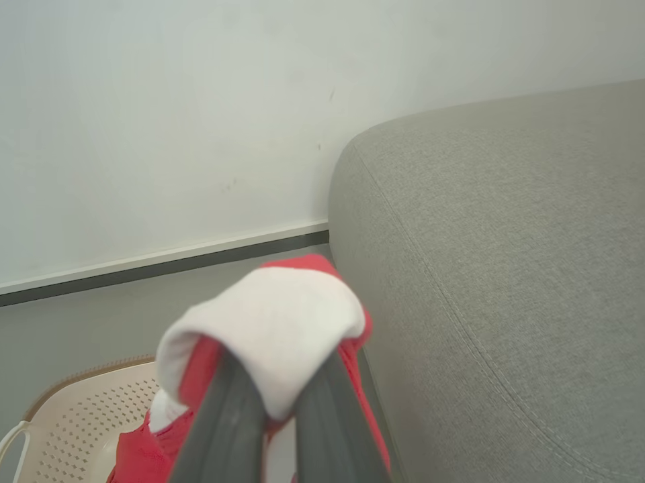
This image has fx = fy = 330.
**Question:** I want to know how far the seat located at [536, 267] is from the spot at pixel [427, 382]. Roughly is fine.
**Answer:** 133 millimetres

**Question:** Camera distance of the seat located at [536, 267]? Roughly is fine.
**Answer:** 281 millimetres

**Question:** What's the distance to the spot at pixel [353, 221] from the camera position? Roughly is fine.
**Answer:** 472 millimetres

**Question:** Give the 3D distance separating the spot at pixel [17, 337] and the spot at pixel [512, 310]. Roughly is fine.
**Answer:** 966 millimetres

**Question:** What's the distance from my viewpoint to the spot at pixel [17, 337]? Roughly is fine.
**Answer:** 672 millimetres

